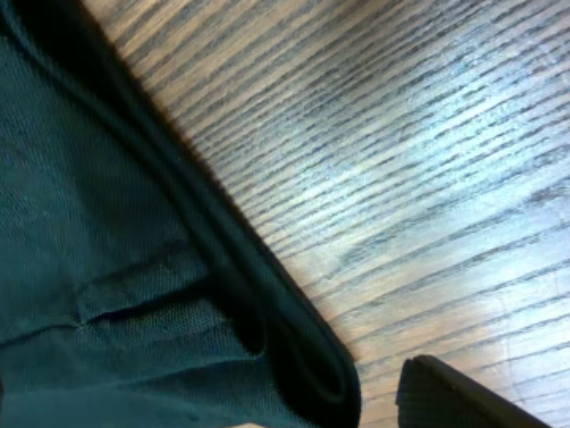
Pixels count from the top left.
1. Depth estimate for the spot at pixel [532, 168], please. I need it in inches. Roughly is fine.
5 in
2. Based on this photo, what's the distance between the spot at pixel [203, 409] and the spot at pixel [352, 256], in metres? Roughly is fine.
0.09 m
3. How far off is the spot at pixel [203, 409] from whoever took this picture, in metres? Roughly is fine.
0.19 m
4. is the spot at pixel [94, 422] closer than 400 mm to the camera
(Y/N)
Y
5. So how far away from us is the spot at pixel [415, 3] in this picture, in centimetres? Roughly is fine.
10 cm
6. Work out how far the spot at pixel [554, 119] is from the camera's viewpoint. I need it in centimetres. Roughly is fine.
11 cm
